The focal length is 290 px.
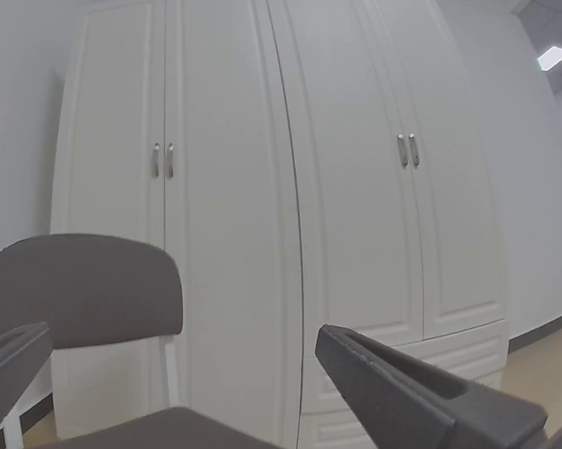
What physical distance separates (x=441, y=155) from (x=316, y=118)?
1.529 feet

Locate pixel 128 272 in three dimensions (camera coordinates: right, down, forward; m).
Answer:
(-0.282, 0.098, 0.503)

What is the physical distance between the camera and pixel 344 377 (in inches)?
3.59

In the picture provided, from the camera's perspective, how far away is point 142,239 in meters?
0.802

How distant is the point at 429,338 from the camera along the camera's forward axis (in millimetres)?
941

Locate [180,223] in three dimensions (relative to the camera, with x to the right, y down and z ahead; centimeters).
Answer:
(-29.1, 0.0, 82.7)

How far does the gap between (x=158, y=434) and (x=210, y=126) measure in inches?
31.91

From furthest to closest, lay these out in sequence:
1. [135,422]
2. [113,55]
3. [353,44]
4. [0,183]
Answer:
[353,44], [113,55], [0,183], [135,422]

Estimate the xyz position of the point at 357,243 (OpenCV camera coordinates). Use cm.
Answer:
(23.1, 5.7, 92.0)

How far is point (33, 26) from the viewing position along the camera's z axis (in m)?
0.757

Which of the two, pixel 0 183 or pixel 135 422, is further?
pixel 0 183

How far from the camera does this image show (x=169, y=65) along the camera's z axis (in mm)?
856

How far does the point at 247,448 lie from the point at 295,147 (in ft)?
2.533

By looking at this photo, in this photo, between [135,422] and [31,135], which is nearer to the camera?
[135,422]

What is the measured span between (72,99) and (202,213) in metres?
0.632

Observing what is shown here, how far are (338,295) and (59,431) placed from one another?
1.014 meters

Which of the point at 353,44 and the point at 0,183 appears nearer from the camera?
the point at 0,183

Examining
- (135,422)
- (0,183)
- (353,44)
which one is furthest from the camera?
(353,44)

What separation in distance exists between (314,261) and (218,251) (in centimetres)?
28.0

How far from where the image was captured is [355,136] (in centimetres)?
94.7

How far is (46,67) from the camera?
0.898 m

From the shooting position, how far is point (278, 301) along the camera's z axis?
864mm

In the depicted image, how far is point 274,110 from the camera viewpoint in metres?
0.906
